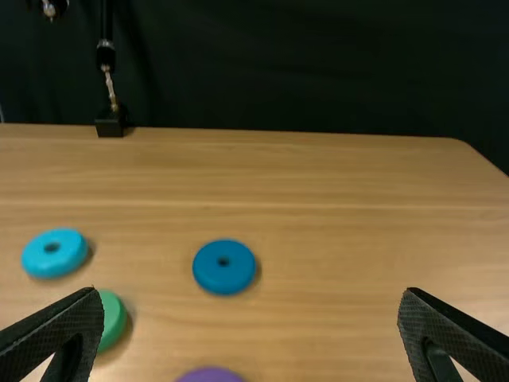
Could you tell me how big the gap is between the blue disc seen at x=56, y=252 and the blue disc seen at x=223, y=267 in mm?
120mm

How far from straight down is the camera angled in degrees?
53 degrees

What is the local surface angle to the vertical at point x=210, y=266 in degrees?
89 degrees

